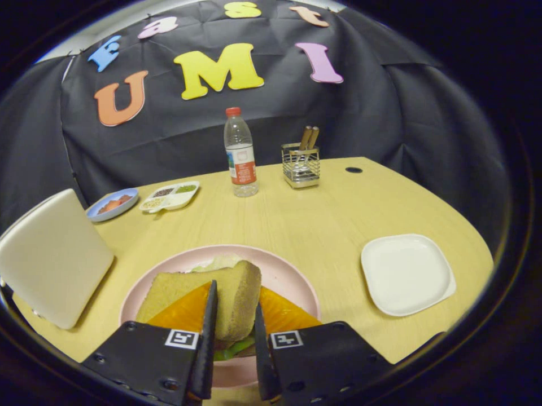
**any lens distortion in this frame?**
Yes, strong fisheye with dark corners.

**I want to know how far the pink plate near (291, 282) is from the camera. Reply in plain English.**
From the look of it, the pink plate near (291, 282) is 16.8 cm from the camera.

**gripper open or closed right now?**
The gripper is partly open, with a narrow gap between its fingers.

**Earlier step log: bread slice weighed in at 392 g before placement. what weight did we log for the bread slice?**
The bread slice was logged at 392 g.

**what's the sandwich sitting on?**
The sandwich is on the round pink plate.

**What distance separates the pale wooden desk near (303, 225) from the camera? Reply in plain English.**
The distance from the camera to the pale wooden desk near (303, 225) is 29.3 cm.

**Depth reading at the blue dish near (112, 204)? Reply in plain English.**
Measured from the camera, the blue dish near (112, 204) is 41.2 cm away.

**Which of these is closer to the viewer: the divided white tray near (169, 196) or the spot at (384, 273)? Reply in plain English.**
Between the divided white tray near (169, 196) and the spot at (384, 273), the one that comes first in depth is the spot at (384, 273).

